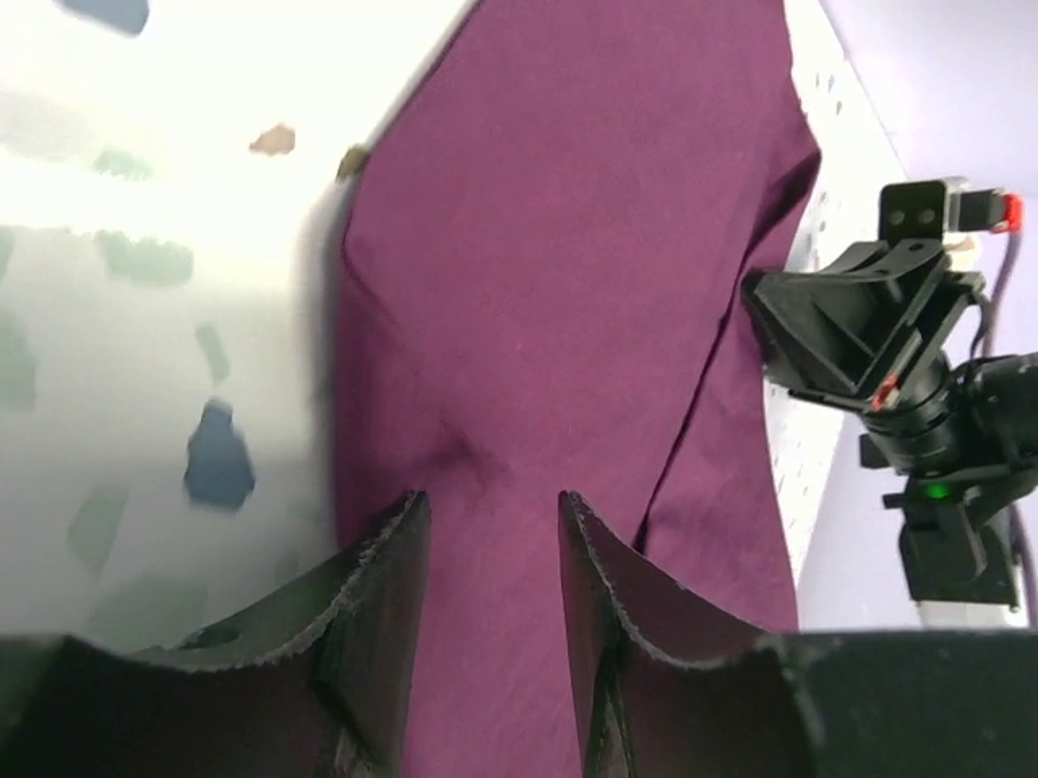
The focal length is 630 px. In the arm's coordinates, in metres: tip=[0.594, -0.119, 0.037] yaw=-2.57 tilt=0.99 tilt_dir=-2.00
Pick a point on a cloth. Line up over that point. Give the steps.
Cloth: at (714, 470)
Where the gripper would land: (448, 479)
Gap right in the picture ≈ 0.180 m
Gap up in the picture ≈ -0.070 m
Picture right, in the arm's axes = (cos(yaw), sin(yaw)) = (cos(-2.57), sin(-2.57)) = (-0.841, -0.541)
Picture up, in the arm's axes = (-sin(yaw), cos(yaw)) = (0.541, -0.841)
Move = gap right * picture right + gap up * picture up = 0.180 * (-0.841, -0.541) + (-0.070) * (0.541, -0.841) = (-0.189, -0.039) m
Target = tip + move = (0.594, -0.119) + (-0.189, -0.039) = (0.405, -0.158) m
Distance to move = sqrt((-0.189)^2 + (-0.039)^2) = 0.193 m
Lined up before the move (within 0.02 m)? 0.193 >= 0.02, so no
